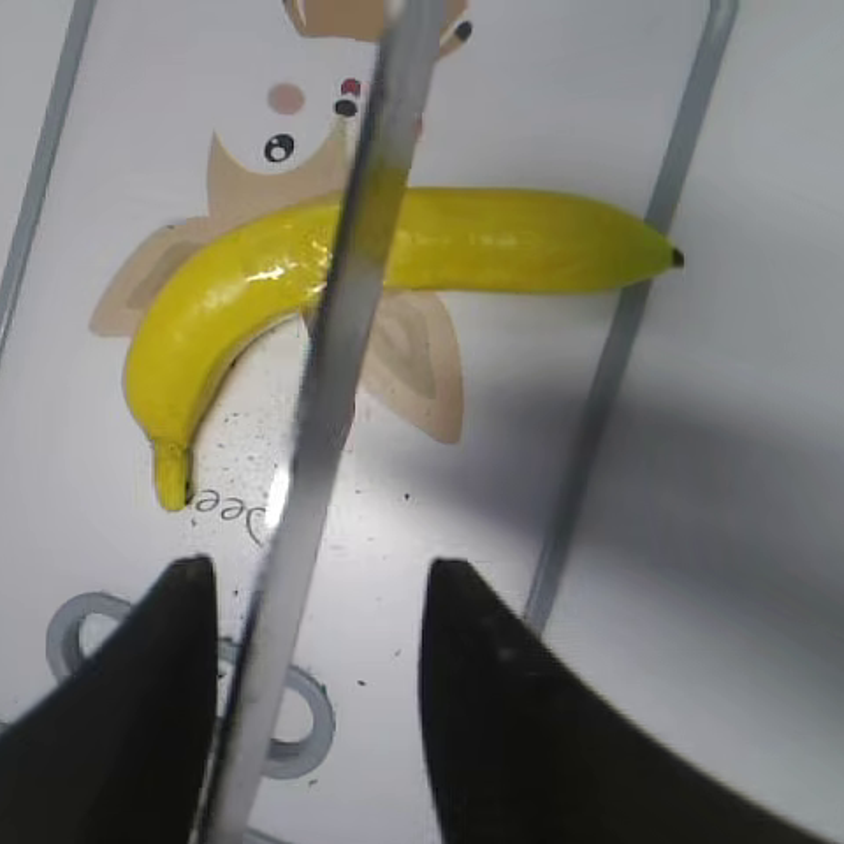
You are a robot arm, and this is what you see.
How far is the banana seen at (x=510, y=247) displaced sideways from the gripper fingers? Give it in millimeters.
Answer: Right 63 mm
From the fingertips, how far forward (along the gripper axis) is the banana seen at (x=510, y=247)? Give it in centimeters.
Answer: 16.7 cm
